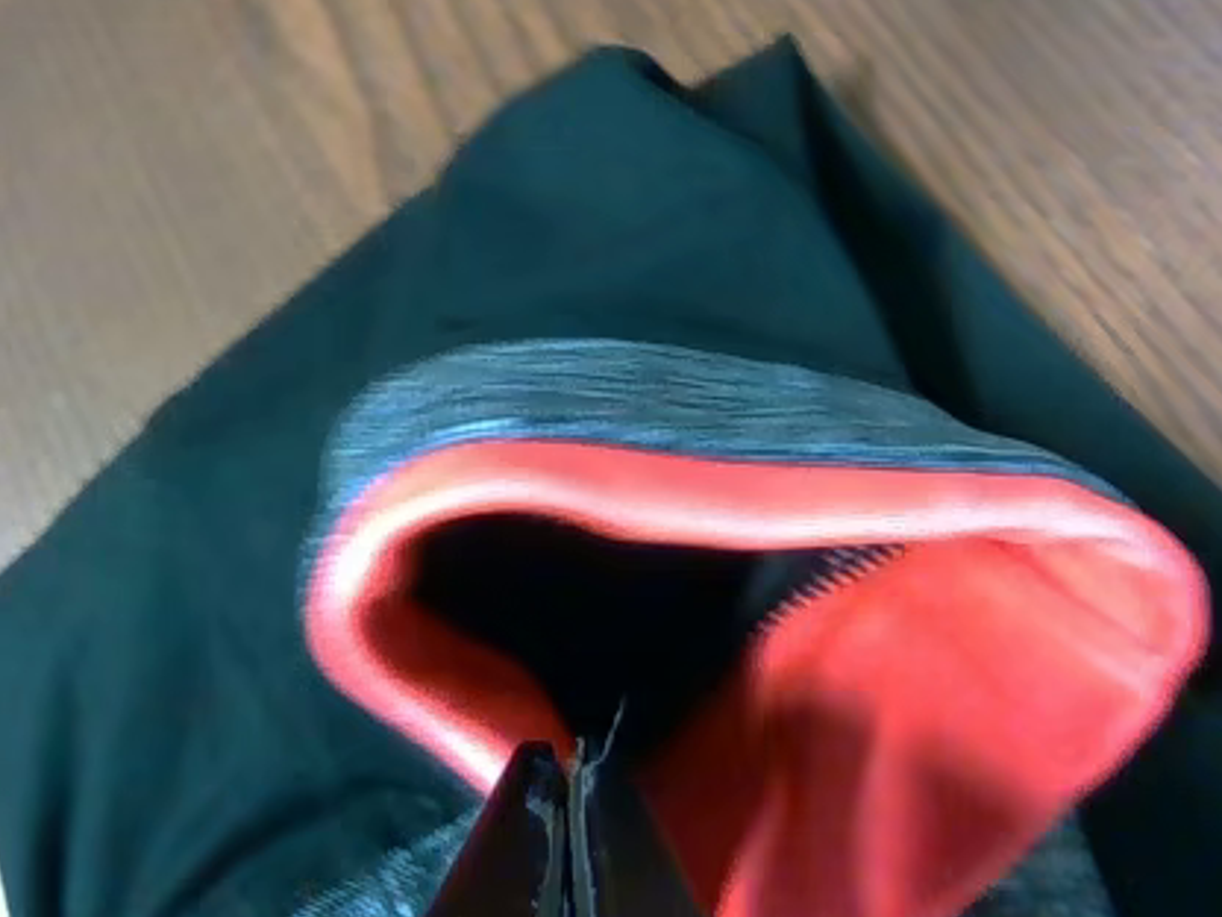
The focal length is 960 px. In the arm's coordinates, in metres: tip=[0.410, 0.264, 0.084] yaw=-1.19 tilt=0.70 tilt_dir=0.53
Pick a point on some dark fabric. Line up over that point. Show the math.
Dark fabric: at (656, 213)
Where the gripper would land: (628, 765)
Gap right in the image ~ 0.009 m
Gap up in the image ~ 0.088 m
Image right, in the arm's axes = (cos(yaw), sin(yaw)) = (cos(-1.19), sin(-1.19)) = (0.372, -0.928)
Image up, in the arm's axes = (-sin(yaw), cos(yaw)) = (0.928, 0.372)
Move = gap right * image right + gap up * image up = 0.009 * (0.372, -0.928) + 0.088 * (0.928, 0.372) = (0.085, 0.024) m
Goal = tip + move = (0.410, 0.264) + (0.085, 0.024) = (0.495, 0.288) m
Distance to move = sqrt(0.085**2 + 0.024**2) = 0.088 m
Lined up to begin with (within 0.02 m)? 0.088 >= 0.02, so no
